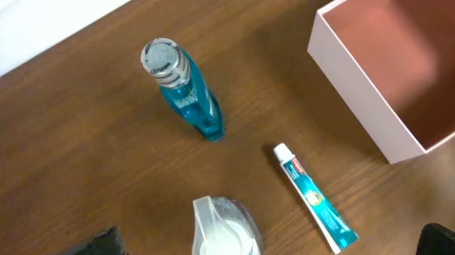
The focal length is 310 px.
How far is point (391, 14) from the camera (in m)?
0.446
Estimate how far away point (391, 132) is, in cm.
34.8
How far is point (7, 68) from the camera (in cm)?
42.9
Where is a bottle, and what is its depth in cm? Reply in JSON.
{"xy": [169, 64], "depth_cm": 23.8}
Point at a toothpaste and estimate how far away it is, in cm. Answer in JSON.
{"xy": [341, 236], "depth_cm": 37.0}
